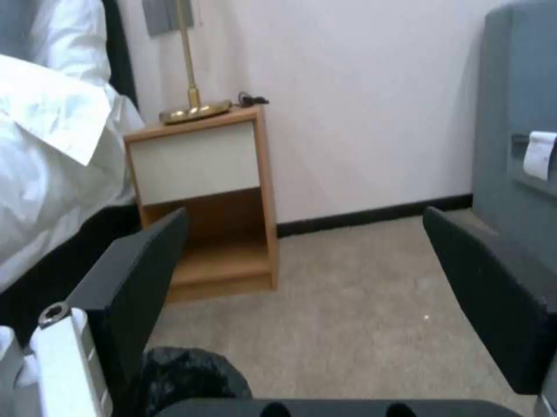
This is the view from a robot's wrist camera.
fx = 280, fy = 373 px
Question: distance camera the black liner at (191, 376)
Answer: Approximately 0.336 meters.

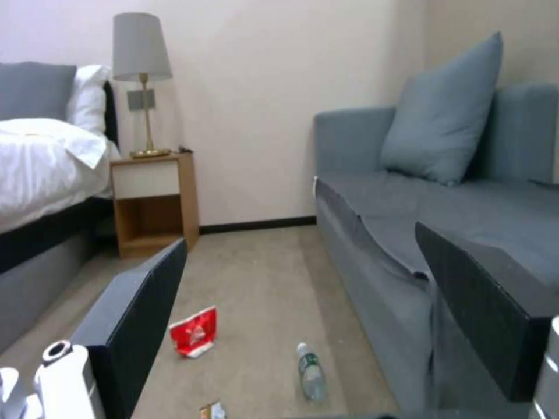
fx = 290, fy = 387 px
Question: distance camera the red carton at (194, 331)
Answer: Approximately 0.895 meters.

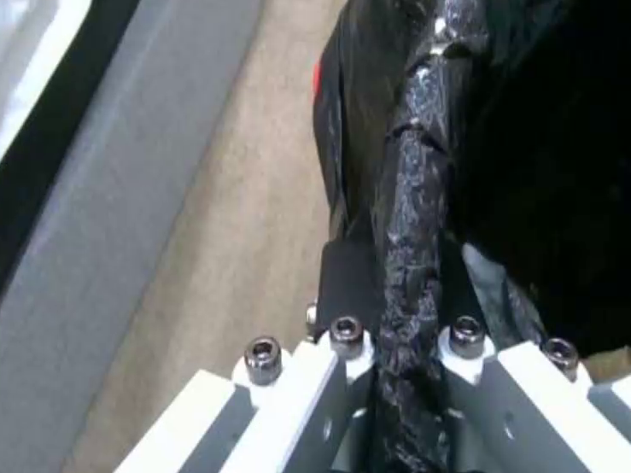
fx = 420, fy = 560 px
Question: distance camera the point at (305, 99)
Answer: Approximately 0.642 meters.

